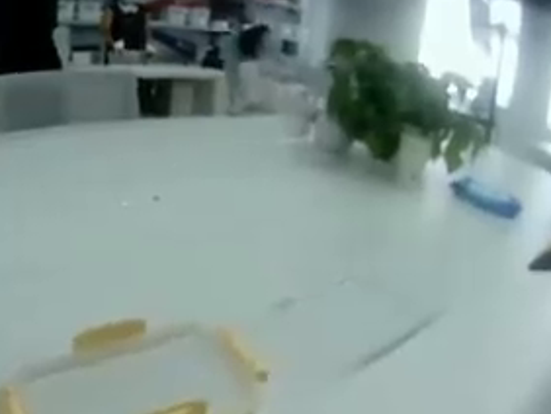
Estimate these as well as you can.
<question>The point at (456, 235) is how far from the camera (cm)? Answer in a sentence.</question>
<answer>I'd say 67.8 cm.</answer>
<question>I'd like to know the distance between the point at (456, 235) and the point at (206, 96). I need it in cm. Tell me briefly.</question>
<answer>About 295.3 cm.</answer>
<question>What's the as-the-crow-flies distance from the point at (460, 299) to the point at (120, 40) (cm)? Tell me briefly.</question>
<answer>About 437.8 cm apart.</answer>
<question>Note to self: check how much farther the point at (120, 40) is from the camera than the point at (460, 299). I need it in cm. Answer in a sentence.</question>
<answer>Depth difference is 348.9 cm.</answer>
<question>Which is the more distant of the point at (387, 139) and the point at (395, 258)? Answer in a sentence.</question>
<answer>That would be the point at (387, 139).</answer>
